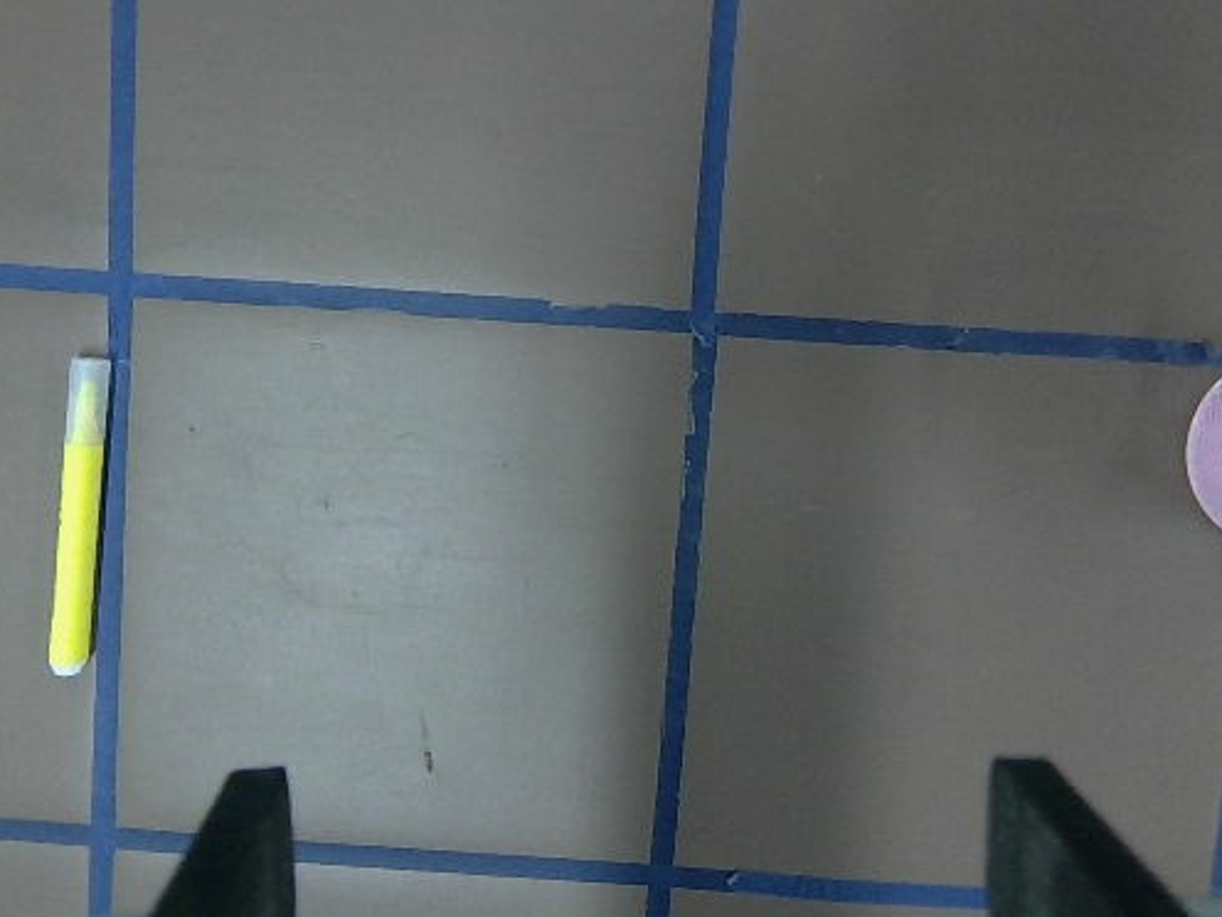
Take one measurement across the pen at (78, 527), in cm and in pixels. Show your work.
Real span ≈ 13.3 cm
Opposite edges: (68, 675), (91, 357)
Apparent span = √((91 − 68)² + (675 − 357)²) = 319 px
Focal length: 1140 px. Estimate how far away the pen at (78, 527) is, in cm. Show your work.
Depth = focal length × real span ÷ apparent span = 1140 × 13.3 ÷ 319 = 47.5 cm
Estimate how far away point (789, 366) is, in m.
0.470
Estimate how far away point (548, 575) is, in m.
0.481
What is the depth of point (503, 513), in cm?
47.8
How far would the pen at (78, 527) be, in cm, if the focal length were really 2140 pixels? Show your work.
Depth = focal length × real span ÷ apparent span = 2140 × 13.3 ÷ 319 = 89.2 cm
